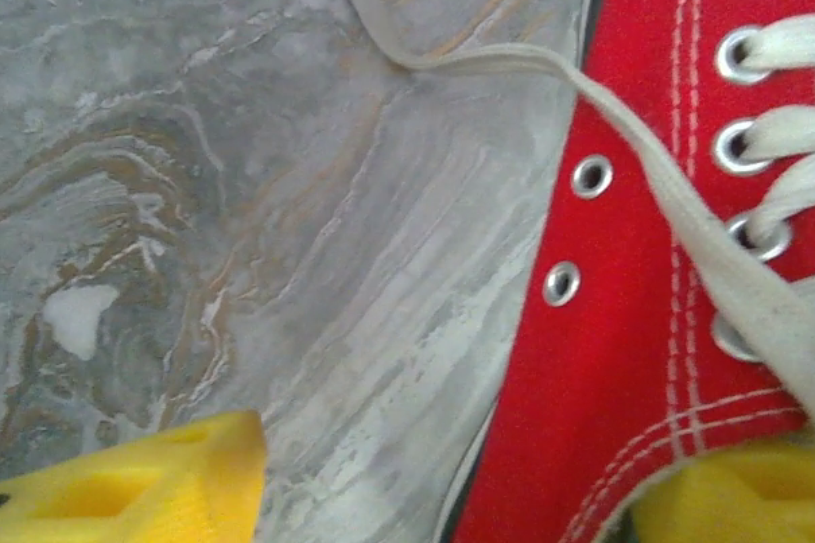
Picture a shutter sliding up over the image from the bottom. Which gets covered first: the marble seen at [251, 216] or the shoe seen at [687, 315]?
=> the shoe
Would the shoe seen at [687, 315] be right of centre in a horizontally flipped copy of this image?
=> no
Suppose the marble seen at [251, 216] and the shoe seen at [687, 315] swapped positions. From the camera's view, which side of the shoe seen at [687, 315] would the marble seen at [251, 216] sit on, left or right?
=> right
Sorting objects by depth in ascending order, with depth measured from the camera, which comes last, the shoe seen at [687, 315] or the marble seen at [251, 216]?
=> the marble
